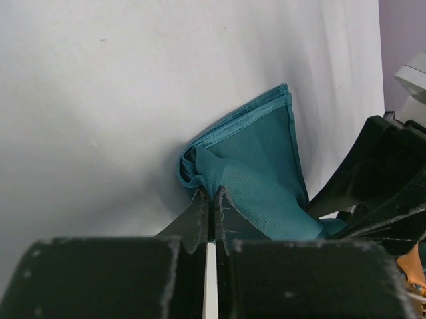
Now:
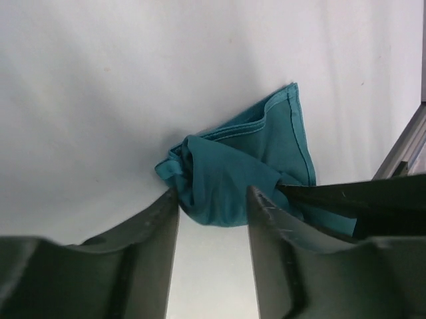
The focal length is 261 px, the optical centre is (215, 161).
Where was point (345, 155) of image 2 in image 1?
[330, 156]
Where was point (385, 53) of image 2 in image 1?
[355, 61]
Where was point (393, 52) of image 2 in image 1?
[361, 61]
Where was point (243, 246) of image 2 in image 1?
hidden
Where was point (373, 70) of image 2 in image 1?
[347, 75]
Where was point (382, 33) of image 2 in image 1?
[352, 43]
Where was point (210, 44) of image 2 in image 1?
[207, 29]
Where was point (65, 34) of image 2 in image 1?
out of view
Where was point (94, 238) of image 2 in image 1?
on the gripper
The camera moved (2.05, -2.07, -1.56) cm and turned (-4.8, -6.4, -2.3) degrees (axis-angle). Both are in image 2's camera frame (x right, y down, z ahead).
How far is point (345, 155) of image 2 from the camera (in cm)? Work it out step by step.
In image 1: (330, 156)
Lens distortion: small
With the camera's turn undone = (330, 156) rotated by (4.8, 6.4, 2.3) degrees = (368, 139)
Parallax in x = 368 - 345 = 23 px
Pixels from centre = 368 - 215 = 153 px
Depth = (focal length * move right - pixels from centre * move ahead) / parallax = (261 * 2.05 - 153 * (-1.56)) / 23 = (535.05 - (-238.68)) / 23 = 773.73 / 23 = 33.6 cm
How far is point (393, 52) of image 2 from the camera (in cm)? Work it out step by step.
In image 1: (361, 61)
Lens distortion: small
With the camera's turn undone = (361, 61) rotated by (4.8, 6.4, 2.3) degrees = (414, 34)
Parallax in x = 414 - 393 = 21 px
Pixels from centre = 414 - 215 = 199 px
Depth = (focal length * move right - pixels from centre * move ahead) / parallax = (261 * 2.05 - 199 * (-1.56)) / 21 = (535.05 - (-310.44)) / 21 = 845.49 / 21 = 40.3 cm
